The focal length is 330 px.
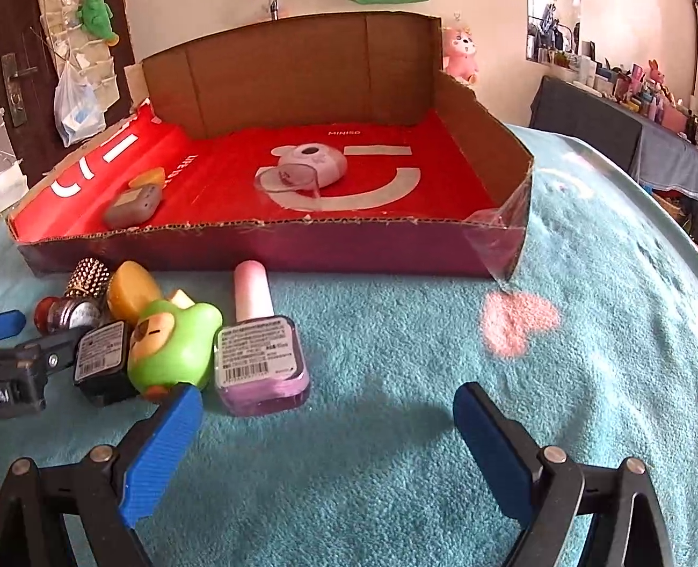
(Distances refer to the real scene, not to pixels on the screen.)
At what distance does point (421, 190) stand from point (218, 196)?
0.16 meters

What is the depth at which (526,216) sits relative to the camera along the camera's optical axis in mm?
131

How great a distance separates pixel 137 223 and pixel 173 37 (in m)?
1.40

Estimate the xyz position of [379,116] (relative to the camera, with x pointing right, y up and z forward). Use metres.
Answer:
(0.037, 0.191, 0.342)

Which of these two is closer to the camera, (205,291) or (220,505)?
(220,505)

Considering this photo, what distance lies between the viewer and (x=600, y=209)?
23.1 centimetres

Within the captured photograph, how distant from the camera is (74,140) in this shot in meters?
0.73

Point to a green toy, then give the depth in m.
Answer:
(175,351), 0.106 m

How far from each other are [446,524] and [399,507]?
1.8 centimetres

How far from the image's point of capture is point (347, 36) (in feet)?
0.92

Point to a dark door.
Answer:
(11, 56)

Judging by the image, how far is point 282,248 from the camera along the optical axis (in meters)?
0.16

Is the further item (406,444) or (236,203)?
(236,203)

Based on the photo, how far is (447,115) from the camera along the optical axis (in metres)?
0.27

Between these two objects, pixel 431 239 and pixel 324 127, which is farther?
pixel 324 127

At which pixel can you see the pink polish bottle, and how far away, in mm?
[261,346], 120 mm

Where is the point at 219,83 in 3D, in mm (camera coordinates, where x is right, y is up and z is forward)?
(-149, 240, 317)

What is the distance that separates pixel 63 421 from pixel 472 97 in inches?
12.06

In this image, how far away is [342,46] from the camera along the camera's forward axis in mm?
288

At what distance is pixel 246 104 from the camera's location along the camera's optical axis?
0.34 m
